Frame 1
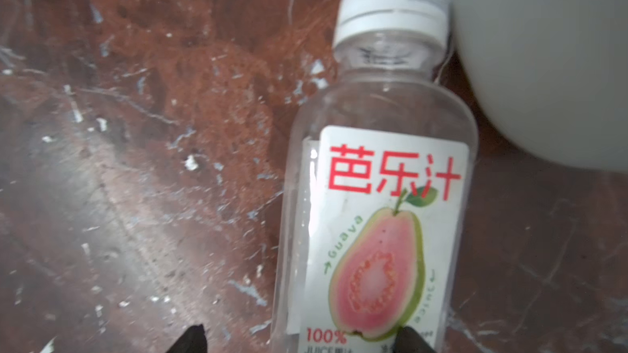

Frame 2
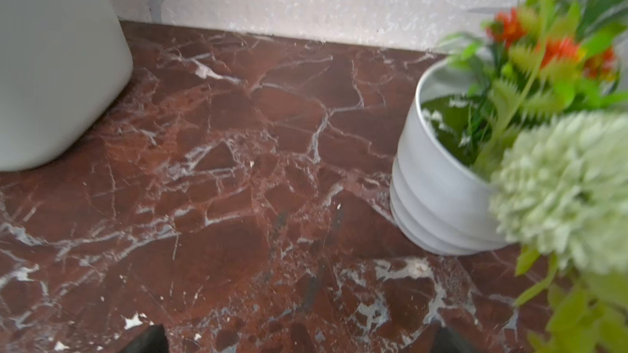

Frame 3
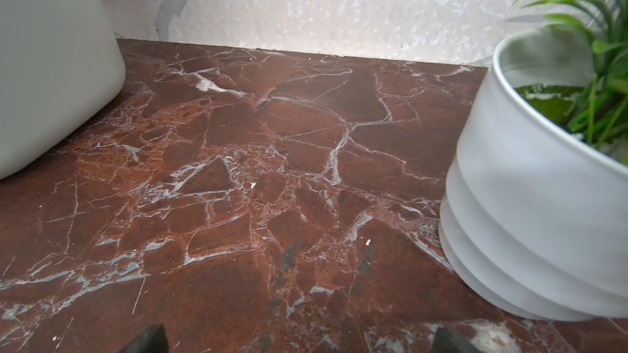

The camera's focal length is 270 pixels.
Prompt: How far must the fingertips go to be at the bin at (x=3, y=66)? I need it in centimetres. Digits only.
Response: 26.2

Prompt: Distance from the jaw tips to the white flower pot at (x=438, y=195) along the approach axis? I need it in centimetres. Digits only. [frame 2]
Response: 9.4

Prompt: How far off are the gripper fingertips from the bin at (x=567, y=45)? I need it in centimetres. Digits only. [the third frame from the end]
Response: 11.7

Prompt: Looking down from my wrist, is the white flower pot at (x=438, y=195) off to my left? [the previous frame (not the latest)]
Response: No.

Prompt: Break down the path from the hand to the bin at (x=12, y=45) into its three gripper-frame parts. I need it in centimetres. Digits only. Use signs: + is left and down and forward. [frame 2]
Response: 21.5, -8.3, 17.2

